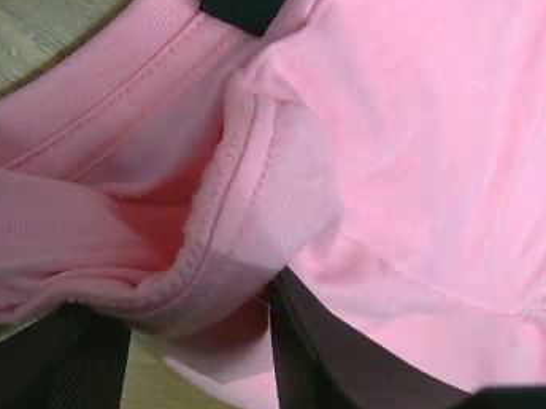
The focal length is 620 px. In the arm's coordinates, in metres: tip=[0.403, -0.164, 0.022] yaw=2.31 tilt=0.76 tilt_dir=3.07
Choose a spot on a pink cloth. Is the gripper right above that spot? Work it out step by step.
Pink cloth: at (465, 132)
Spot straight below the gripper: (197, 271)
Gap right in the picture ≈ 0.102 m
Gap up in the picture ≈ 0.017 m
Picture right, in the arm's axes = (cos(yaw), sin(yaw)) = (cos(2.31), sin(2.31)) = (-0.674, 0.739)
Picture up, in the arm's axes = (-sin(yaw), cos(yaw)) = (-0.739, -0.674)
Move = gap right * picture right + gap up * picture up = 0.102 * (-0.674, 0.739) + 0.017 * (-0.739, -0.674) = (-0.081, 0.064) m
Goal = tip + move = (0.403, -0.164) + (-0.081, 0.064) = (0.322, -0.100) m
Distance to move = sqrt((-0.081)^2 + 0.064^2) = 0.103 m
Lined up (within 0.02 m)? 0.103 >= 0.02, so no
